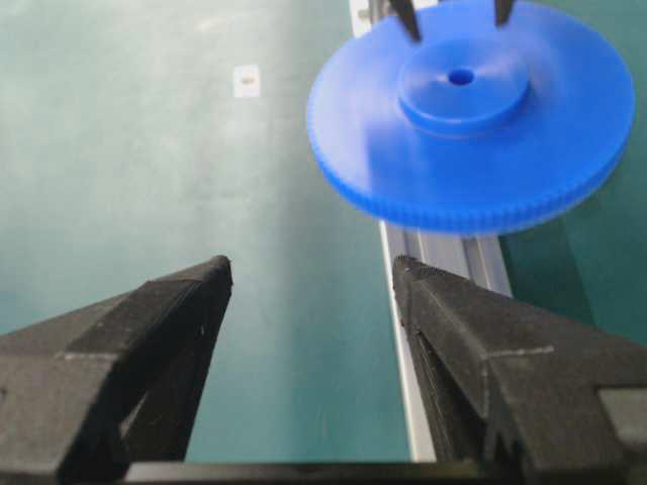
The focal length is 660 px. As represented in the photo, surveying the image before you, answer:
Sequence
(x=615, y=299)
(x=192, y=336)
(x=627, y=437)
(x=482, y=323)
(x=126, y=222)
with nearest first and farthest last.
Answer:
1. (x=627, y=437)
2. (x=482, y=323)
3. (x=192, y=336)
4. (x=615, y=299)
5. (x=126, y=222)

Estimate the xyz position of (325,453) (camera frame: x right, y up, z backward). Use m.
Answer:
(0.003, -0.097, -0.315)

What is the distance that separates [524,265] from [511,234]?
0.02m

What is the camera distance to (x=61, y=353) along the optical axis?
8.8 cm

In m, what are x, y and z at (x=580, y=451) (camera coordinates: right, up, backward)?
(0.031, -0.024, -0.079)

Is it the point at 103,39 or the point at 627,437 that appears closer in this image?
the point at 627,437

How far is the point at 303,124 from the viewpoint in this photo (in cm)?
42.8

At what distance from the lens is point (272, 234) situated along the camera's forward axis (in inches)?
15.21

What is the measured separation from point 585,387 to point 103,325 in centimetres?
6.8

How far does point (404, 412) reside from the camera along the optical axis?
320 millimetres

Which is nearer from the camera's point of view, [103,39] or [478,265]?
[478,265]

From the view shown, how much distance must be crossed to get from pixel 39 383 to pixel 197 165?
35.3cm

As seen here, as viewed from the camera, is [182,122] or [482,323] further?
[182,122]

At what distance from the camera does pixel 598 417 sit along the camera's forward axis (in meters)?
0.08

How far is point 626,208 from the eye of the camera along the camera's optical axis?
366 mm

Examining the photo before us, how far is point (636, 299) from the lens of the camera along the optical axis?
1.105 ft

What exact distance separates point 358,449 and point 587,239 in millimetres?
169

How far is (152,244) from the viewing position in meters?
0.39

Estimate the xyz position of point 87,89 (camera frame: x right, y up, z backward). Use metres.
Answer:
(-0.168, 0.118, -0.475)

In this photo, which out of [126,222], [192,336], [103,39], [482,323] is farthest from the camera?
[103,39]

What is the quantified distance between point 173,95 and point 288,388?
0.772 feet

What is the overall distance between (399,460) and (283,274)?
0.392 feet

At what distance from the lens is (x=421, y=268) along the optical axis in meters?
0.14
